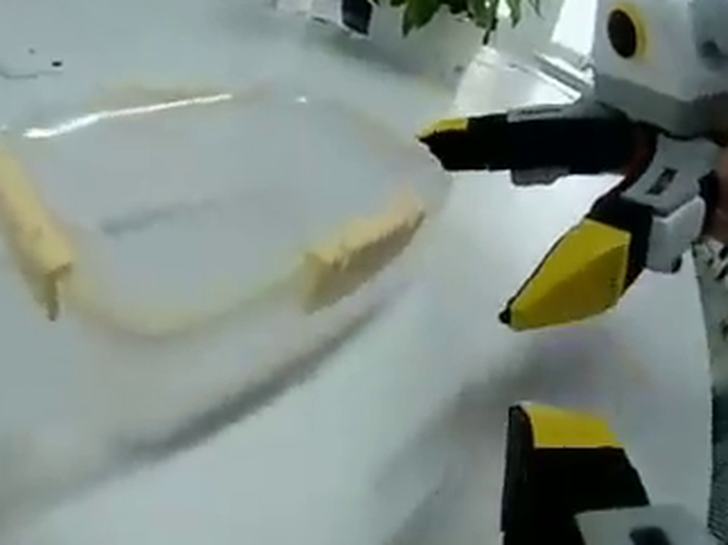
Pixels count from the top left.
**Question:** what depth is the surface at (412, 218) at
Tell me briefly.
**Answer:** From where the picture was taken, the surface at (412, 218) is about 17.0 centimetres away.

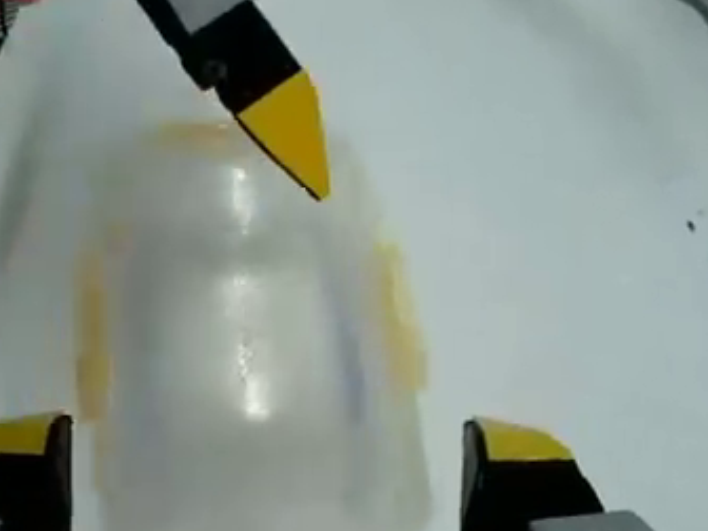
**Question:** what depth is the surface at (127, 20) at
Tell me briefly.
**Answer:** From where the picture was taken, the surface at (127, 20) is about 28.2 centimetres away.

